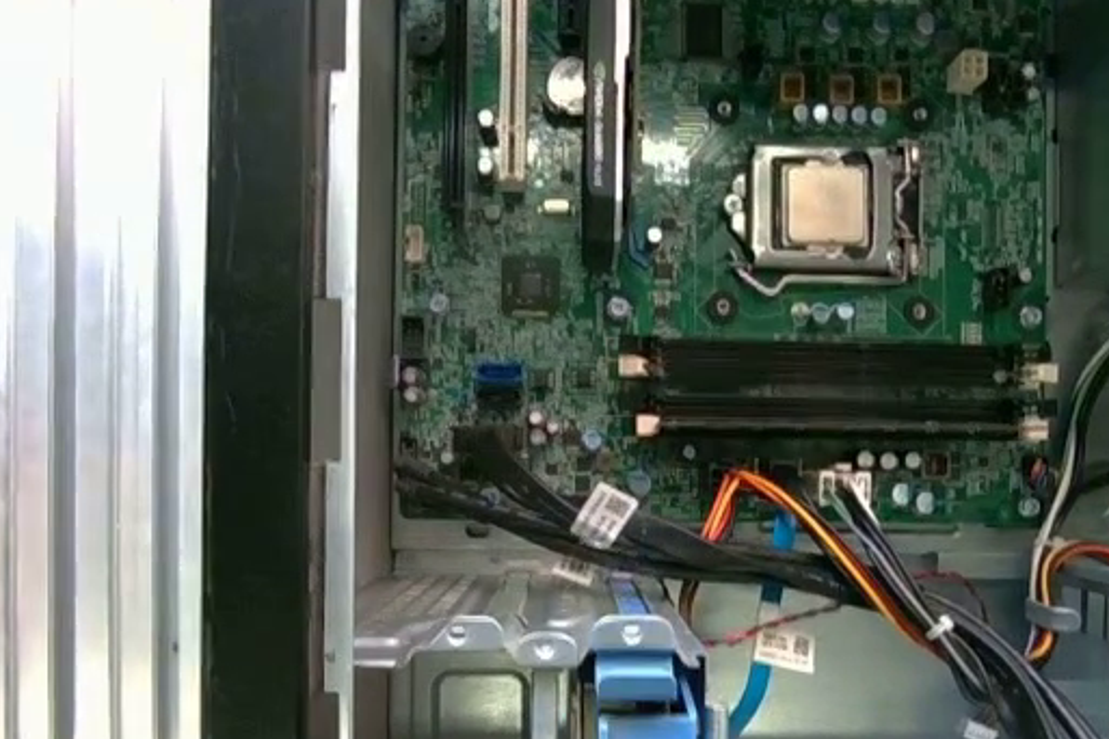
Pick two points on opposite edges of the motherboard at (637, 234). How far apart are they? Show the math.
True span ≈ 24.4 cm
Edges: (403, 234), (1049, 234)
Span in pixels = 1049 - 403 = 646 px
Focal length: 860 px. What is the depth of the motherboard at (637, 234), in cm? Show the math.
Depth = focal length · true span / span in pixels = 860 · 24.4 / 646 = 32.5 cm
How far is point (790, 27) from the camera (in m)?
0.321
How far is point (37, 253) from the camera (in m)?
0.328
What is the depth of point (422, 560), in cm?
32.7
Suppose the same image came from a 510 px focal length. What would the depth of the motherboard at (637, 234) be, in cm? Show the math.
Depth = focal length · true span / span in pixels = 510 · 24.4 / 646 = 19.3 cm
